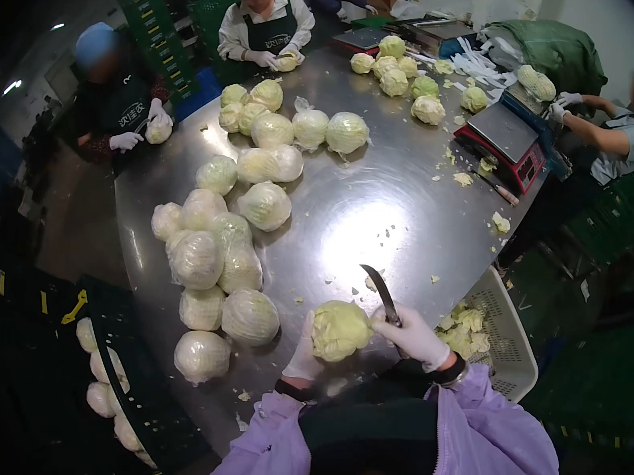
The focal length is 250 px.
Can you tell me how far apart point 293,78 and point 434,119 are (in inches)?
27.58

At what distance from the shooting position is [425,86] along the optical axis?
74.6 centimetres

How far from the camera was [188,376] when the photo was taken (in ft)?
1.465

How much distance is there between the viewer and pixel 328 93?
1086 millimetres

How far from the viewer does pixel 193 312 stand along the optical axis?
0.494 meters

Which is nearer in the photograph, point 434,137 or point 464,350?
point 434,137

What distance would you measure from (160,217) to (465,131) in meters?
1.010

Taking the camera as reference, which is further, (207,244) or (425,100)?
(425,100)

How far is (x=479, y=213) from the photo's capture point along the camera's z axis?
61.2 centimetres

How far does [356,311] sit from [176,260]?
1.227 ft

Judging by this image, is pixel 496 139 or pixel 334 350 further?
pixel 496 139

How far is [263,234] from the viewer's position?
0.689 m

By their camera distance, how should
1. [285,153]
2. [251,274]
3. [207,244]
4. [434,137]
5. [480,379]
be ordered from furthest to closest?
[434,137] > [285,153] > [251,274] > [207,244] > [480,379]

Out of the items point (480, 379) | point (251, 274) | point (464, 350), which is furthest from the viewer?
point (464, 350)

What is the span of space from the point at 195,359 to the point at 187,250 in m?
0.238

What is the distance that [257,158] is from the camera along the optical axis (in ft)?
2.204

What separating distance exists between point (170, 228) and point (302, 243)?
391 millimetres

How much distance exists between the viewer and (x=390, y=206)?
0.665 metres

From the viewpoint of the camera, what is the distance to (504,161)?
23.41 inches

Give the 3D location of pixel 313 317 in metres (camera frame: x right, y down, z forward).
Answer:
(-0.007, 0.138, 0.413)

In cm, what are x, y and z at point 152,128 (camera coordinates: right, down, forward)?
(-72.9, -46.4, 81.8)

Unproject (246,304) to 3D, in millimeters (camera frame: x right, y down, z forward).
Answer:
(-151, 141, 495)

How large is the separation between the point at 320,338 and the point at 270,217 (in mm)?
329
